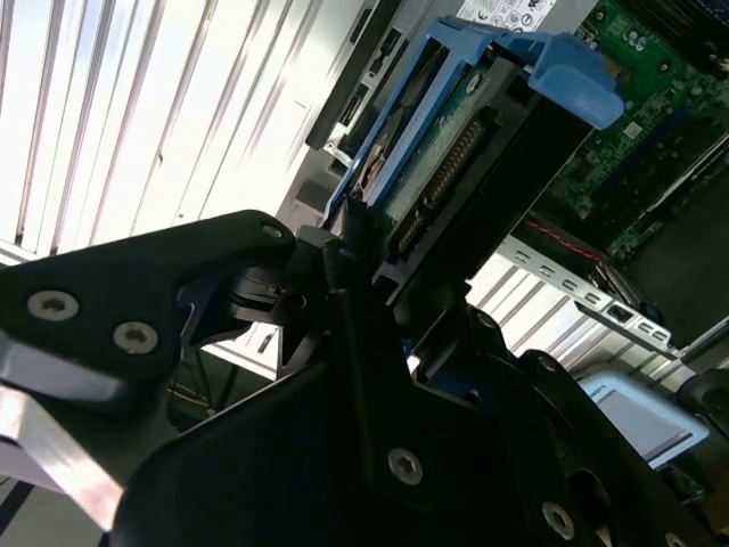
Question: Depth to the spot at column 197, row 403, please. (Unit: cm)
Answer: I'd estimate 175.1 cm.

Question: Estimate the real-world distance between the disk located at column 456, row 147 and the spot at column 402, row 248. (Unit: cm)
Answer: My estimate is 3.1 cm.

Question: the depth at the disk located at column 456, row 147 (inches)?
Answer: The camera is 4.6 in from the disk located at column 456, row 147.

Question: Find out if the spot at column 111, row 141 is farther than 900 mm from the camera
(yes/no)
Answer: No

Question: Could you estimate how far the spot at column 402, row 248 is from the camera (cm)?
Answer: 12.7 cm from the camera.

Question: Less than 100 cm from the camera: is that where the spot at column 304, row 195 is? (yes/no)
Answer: Yes

